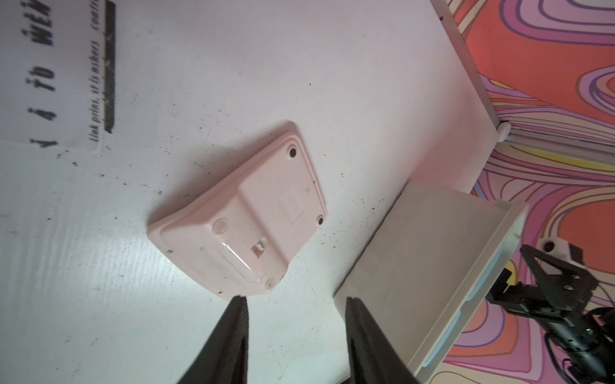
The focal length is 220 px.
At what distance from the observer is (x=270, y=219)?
0.661 feet

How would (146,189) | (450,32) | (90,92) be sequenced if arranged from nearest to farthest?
(90,92) < (146,189) < (450,32)

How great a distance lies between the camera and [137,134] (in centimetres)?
13.9

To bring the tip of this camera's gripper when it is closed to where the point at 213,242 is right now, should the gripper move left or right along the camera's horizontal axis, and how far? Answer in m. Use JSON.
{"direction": "left", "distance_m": 0.073}

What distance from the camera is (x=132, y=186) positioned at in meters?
0.15

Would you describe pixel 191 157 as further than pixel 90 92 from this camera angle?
Yes

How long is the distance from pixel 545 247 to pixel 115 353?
0.66 metres

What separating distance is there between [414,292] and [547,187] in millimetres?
536

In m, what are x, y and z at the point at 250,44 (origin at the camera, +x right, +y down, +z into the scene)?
(-0.043, -0.099, 0.157)

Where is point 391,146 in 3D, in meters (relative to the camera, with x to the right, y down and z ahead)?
(0.116, -0.056, 0.302)

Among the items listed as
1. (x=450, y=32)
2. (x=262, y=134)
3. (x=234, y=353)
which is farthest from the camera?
(x=450, y=32)

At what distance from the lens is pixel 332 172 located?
25.4 cm

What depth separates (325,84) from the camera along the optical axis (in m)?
0.21

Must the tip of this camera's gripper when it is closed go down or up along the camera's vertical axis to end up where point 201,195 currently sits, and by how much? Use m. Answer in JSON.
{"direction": "up", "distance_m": 0.046}

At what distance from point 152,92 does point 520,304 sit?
57.0cm

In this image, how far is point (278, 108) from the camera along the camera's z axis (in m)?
0.19

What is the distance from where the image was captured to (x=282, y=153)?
19.4cm

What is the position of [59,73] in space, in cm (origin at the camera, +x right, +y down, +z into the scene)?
(-9.8, -4.3, 8.5)

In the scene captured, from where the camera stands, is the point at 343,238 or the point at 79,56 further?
the point at 343,238

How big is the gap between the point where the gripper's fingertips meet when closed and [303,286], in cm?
22.9

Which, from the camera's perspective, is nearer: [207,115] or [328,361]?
[207,115]

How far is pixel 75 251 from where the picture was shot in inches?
5.68

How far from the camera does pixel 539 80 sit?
0.36m

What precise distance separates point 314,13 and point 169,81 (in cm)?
12.2

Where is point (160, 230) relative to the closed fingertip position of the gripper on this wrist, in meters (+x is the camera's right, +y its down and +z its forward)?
(-0.109, -0.022, 0.063)

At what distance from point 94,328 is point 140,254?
0.07 meters

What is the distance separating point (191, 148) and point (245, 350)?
0.458 feet
